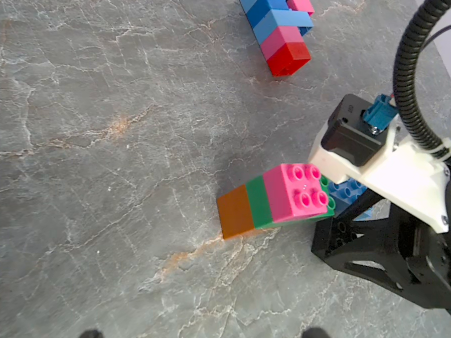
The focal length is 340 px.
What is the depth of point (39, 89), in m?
0.231
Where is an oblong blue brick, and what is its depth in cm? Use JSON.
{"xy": [277, 17], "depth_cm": 35.3}
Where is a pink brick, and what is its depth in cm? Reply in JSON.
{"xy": [297, 198], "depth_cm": 20.5}
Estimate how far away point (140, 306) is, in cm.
21.5
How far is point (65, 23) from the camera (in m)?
0.258
